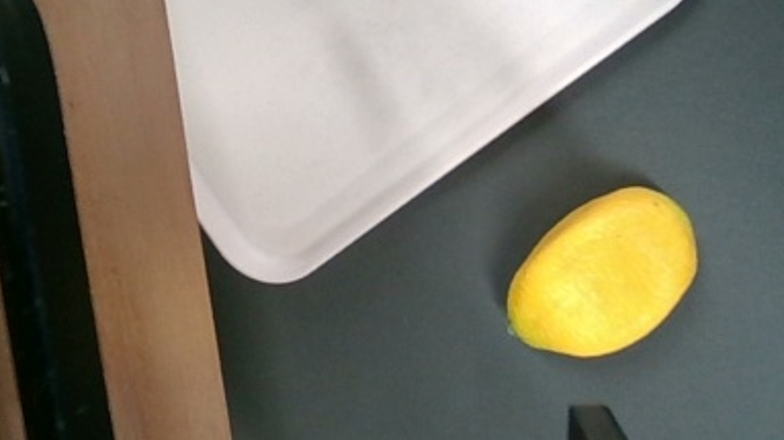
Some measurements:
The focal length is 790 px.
Which way the yellow lemon moves to reach the thin dark bar handle, left or right in the image: left.
toward the yellow lemon, the camera-relative depth direction for the thin dark bar handle: farther
The yellow lemon is the target; the vertical direction the thin dark bar handle needs to travel in the image is down.
